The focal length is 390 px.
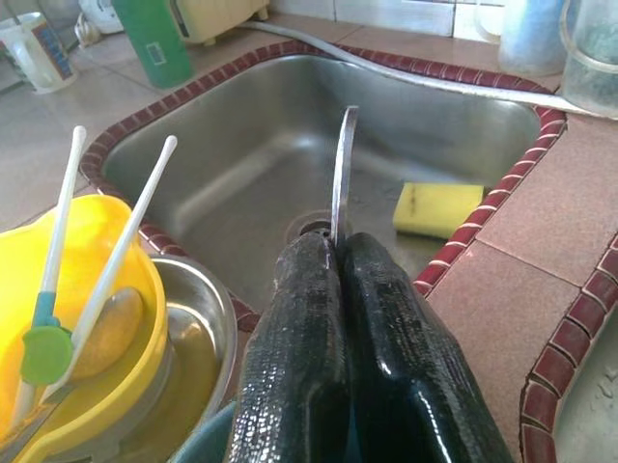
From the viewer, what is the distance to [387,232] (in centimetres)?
47.5

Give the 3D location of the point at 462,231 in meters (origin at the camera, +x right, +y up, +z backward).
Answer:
(0.100, -0.004, -0.256)

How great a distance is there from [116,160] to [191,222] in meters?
0.12

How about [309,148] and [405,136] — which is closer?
[405,136]

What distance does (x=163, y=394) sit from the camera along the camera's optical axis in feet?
0.62

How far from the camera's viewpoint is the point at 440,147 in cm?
45.4

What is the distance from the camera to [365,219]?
49.9cm

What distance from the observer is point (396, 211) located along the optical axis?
0.46 meters

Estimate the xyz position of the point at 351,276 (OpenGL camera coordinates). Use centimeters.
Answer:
(0.8, -1.0, -7.9)

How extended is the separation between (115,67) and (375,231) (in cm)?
49.0

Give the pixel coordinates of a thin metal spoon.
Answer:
(339, 165)

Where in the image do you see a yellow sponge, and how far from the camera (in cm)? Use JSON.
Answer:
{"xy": [435, 208], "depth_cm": 45.1}

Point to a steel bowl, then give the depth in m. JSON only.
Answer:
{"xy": [199, 337], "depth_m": 0.212}

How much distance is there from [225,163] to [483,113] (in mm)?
350

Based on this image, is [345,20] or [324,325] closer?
[324,325]

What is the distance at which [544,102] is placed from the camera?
329mm

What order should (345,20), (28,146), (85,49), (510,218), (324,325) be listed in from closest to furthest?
(324,325) → (510,218) → (28,146) → (345,20) → (85,49)

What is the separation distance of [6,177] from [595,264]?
0.54 meters

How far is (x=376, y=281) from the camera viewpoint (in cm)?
7.2

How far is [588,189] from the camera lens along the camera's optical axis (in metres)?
0.26
